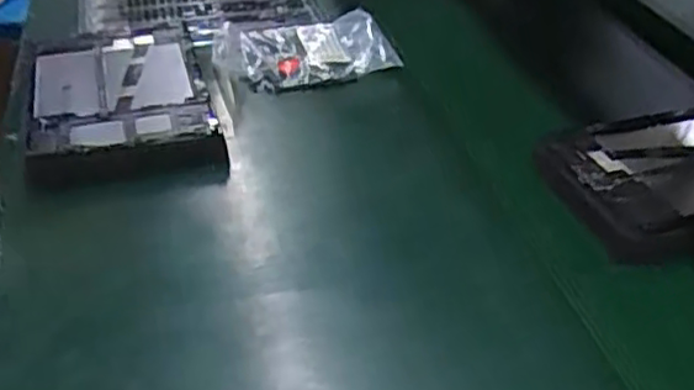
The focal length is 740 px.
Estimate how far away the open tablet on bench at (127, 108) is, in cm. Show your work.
Edge pixels: (26, 135), (225, 135)
Physical size ≈ 18.2 cm
Size in the image = 225 - 26 = 199 px
Depth = focal length * physical size / size in the image = 740 * 18.2 / 199 = 67.7 cm
